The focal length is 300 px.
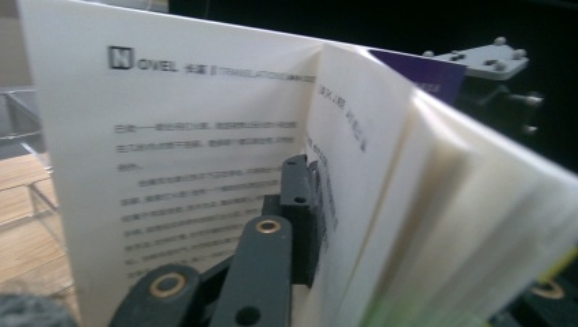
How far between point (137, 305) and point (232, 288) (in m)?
0.016

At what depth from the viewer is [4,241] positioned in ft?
0.968

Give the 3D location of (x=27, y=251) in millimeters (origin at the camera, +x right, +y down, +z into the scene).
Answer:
(-259, 87, 291)

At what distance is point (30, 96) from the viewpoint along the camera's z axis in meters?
0.287

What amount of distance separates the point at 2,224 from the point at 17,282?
0.089m

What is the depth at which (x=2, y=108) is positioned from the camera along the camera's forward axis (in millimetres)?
270

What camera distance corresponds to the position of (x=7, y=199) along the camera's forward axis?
34.1 cm

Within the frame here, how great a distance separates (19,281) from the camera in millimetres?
264

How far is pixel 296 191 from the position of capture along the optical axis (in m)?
0.090

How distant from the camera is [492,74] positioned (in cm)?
16.9

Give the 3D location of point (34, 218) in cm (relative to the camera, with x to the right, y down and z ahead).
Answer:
(-28.3, 6.1, 32.7)

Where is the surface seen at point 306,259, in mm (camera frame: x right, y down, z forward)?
(5, 27, 83)

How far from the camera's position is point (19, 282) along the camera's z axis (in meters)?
0.263

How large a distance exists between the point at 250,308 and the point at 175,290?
0.048 feet

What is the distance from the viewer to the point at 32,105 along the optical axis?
287 millimetres
